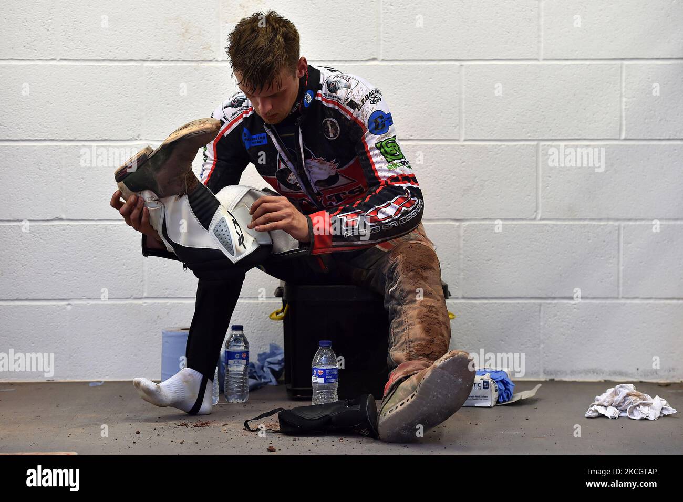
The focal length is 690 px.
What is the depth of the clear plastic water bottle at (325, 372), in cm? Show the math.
Edge pixels: (325, 340), (324, 403)
True span ≈ 19.1 cm
Span in pixels = sqrt((325 - 324)^2 + (403 - 340)^2) = 63 px
Depth = focal length * true span / span in pixels = 690 * 19.1 / 63 = 209.2 cm
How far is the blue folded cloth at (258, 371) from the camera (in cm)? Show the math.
Edge pixels: (217, 374), (284, 363)
True span ≈ 24.5 cm
Span in pixels = sqrt((284 - 217)^2 + (374 - 363)^2) = 68 px
Depth = focal length * true span / span in pixels = 690 * 24.5 / 68 = 248.6 cm
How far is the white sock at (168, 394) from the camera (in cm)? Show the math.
Edge pixels: (133, 379), (214, 399)
True span ≈ 22.6 cm
Span in pixels = sqrt((214 - 133)^2 + (399 - 379)^2) = 83 px
Depth = focal length * true span / span in pixels = 690 * 22.6 / 83 = 187.9 cm
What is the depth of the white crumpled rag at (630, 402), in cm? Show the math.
Edge pixels: (588, 407), (676, 411)
True span ≈ 25.8 cm
Span in pixels = sqrt((676 - 588)^2 + (411 - 407)^2) = 88 px
Depth = focal length * true span / span in pixels = 690 * 25.8 / 88 = 202.3 cm
